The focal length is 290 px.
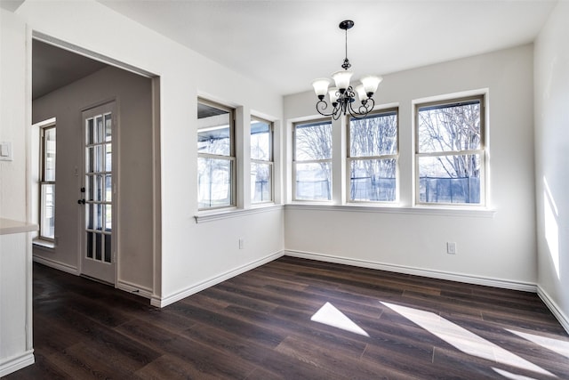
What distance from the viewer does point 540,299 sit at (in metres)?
2.83

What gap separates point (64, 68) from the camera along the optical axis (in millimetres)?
3348

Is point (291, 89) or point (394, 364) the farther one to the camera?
point (291, 89)

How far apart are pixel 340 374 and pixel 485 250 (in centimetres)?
243

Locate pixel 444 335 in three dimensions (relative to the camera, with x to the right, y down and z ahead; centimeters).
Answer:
(121, 111, 220)

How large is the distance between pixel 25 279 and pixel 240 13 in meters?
2.51

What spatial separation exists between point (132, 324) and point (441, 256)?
10.9ft

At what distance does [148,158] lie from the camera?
295 centimetres

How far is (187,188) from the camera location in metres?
3.04

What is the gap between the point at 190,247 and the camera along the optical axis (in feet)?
10.1

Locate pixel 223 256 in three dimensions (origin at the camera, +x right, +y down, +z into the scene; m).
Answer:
(-0.74, 0.81, 3.52)

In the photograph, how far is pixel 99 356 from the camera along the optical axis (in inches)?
77.4

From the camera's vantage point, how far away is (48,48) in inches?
114

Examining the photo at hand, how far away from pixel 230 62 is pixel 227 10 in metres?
1.04

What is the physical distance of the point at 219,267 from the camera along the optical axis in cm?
345

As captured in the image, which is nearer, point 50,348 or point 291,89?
point 50,348

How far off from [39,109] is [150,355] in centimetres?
445

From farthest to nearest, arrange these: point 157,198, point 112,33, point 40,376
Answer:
point 157,198
point 112,33
point 40,376

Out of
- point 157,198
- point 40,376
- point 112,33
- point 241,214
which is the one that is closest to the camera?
point 40,376

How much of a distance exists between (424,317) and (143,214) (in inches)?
112

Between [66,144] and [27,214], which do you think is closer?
[27,214]

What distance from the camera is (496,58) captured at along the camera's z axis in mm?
3135

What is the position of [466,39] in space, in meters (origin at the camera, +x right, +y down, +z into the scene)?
(1.81, -1.49, 2.87)
